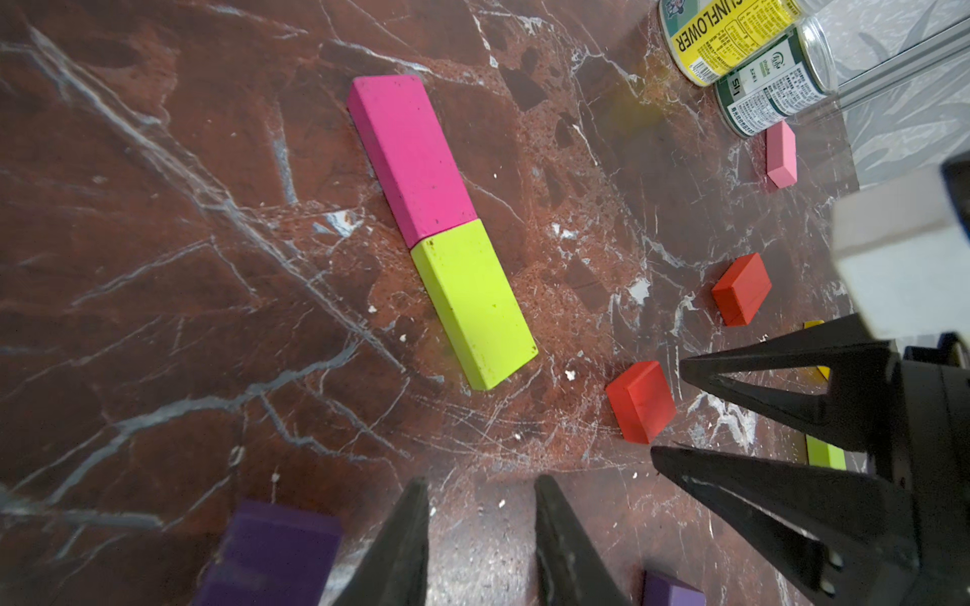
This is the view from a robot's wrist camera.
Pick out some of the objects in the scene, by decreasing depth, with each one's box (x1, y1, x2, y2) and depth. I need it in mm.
1. pink block: [766, 121, 797, 188]; 339 mm
2. green tin can: [715, 17, 838, 137]; 270 mm
3. red block: [712, 253, 771, 326]; 246 mm
4. red block: [606, 361, 676, 444]; 173 mm
5. yellow-green block: [411, 220, 538, 390]; 133 mm
6. pink block: [348, 75, 477, 249]; 130 mm
7. purple block: [192, 501, 342, 606]; 90 mm

